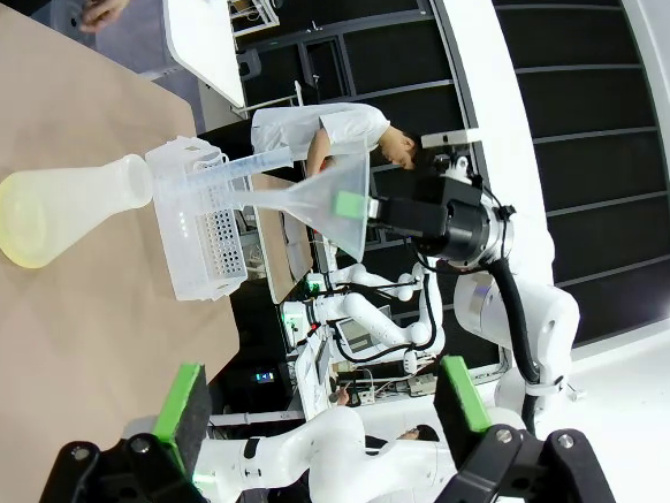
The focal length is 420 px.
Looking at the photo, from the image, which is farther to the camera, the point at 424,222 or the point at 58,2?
the point at 58,2

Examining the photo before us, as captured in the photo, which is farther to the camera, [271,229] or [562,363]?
[271,229]

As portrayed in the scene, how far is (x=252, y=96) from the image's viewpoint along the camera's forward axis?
183.80 inches

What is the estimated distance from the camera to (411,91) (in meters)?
4.58

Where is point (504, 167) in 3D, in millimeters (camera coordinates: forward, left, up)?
(4237, -1853, 916)

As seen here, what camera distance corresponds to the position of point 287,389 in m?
2.67

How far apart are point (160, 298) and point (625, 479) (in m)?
3.65

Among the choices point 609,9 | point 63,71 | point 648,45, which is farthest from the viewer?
point 609,9

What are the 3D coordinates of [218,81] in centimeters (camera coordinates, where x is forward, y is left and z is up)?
(113.2, 34.3, 50.6)

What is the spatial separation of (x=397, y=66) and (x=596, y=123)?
97.12 inches

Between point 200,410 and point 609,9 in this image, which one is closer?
point 200,410

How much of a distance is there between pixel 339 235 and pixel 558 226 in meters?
4.57

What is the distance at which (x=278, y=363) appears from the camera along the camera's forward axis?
2.66 metres

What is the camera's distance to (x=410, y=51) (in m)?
4.56

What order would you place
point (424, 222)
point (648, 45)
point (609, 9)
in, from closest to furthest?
1. point (424, 222)
2. point (648, 45)
3. point (609, 9)

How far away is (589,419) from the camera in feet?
10.82

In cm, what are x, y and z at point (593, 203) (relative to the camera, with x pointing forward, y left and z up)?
(411.9, -295.6, 55.7)

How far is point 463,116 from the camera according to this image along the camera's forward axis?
175.32 inches

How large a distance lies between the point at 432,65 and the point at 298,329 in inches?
154.56

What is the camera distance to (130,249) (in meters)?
0.57

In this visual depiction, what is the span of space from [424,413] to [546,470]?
4.49 m

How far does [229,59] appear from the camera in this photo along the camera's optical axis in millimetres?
1284

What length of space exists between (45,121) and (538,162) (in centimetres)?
465.6
